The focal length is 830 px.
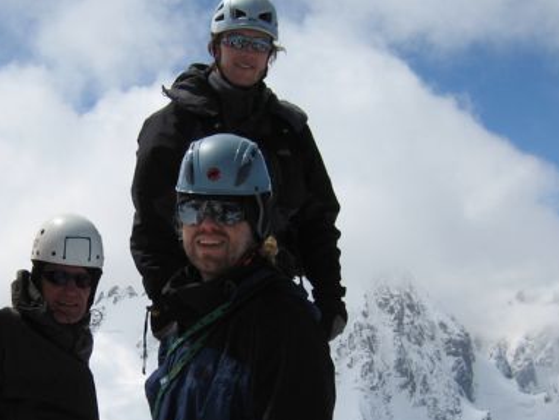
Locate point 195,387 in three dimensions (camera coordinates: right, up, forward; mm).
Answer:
(-426, -900, 4169)

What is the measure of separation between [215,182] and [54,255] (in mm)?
2086

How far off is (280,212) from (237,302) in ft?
7.93

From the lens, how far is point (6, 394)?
5547mm

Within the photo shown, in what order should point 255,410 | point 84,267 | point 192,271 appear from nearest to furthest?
1. point 255,410
2. point 192,271
3. point 84,267

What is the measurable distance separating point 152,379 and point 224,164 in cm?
129

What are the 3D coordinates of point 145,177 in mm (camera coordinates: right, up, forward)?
(-1012, 245, 6253)

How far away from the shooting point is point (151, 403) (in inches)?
183

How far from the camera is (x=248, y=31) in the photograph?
6.52 metres

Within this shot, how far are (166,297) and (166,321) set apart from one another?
3.13 feet

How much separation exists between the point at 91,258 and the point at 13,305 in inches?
27.3

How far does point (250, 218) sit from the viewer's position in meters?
4.54

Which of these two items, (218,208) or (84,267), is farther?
(84,267)

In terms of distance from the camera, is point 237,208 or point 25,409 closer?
point 237,208

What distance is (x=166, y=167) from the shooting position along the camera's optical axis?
6.25m

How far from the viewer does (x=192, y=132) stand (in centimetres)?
631

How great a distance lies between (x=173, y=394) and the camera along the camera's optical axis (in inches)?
170

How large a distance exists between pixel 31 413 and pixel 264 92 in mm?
2987

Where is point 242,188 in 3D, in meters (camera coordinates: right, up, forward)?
(-0.21, 0.12, 4.52)

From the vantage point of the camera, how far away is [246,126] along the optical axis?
254 inches

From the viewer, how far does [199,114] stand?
629 cm

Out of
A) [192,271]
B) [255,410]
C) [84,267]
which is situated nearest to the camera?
[255,410]

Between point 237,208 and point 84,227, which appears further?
point 84,227
